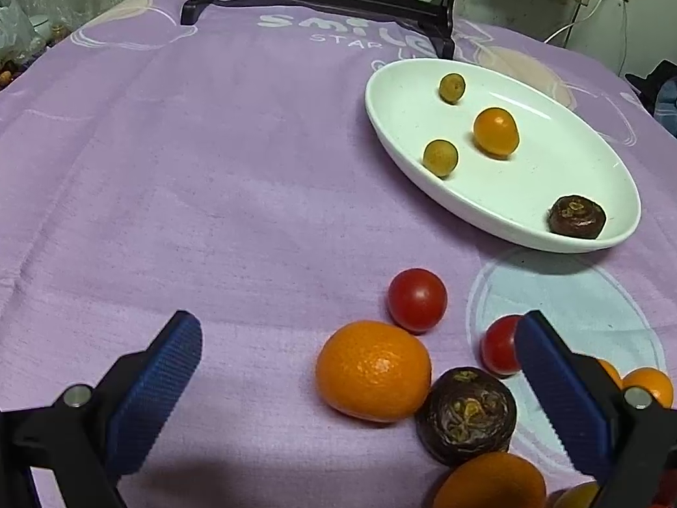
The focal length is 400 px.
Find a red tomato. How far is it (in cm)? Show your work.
Location: (415, 297)
Opposite edges: (387, 300), (447, 300)
Size in pixels = 447 - 387 = 60 px
Physical size ~ 2.9 cm
Distance = focal length * physical size / size in pixels = 400 * 2.9 / 60 = 19.3 cm
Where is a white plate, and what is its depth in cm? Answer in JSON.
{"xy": [560, 159], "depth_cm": 35.6}
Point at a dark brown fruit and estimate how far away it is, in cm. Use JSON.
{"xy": [466, 417], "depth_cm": 14.2}
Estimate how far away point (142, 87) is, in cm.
29.2
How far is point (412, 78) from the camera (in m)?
0.372
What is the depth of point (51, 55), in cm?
29.8
